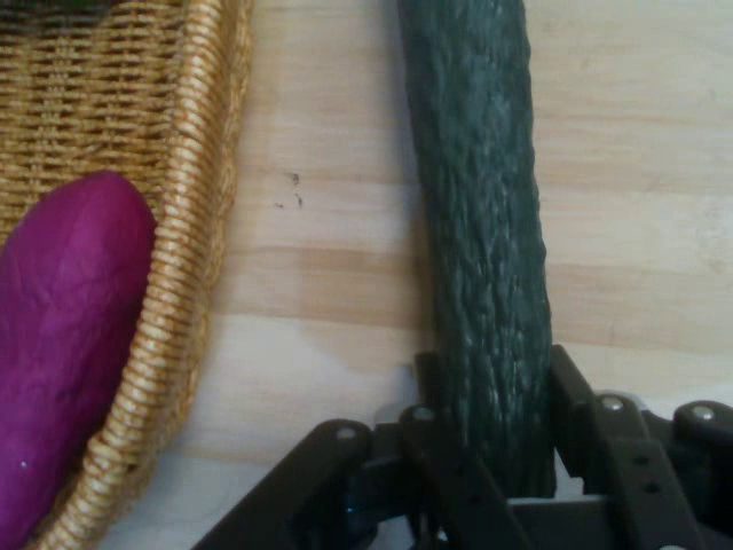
| larger camera distance the surface at 198,399 or the cucumber at 480,228 | The surface at 198,399 |
| the board at 321,288 camera range | 227 millimetres |
| lens-to-surface at 182,217 distance | 176 millimetres |
| depth to the purple vegetable at 69,332 | 186 millimetres |
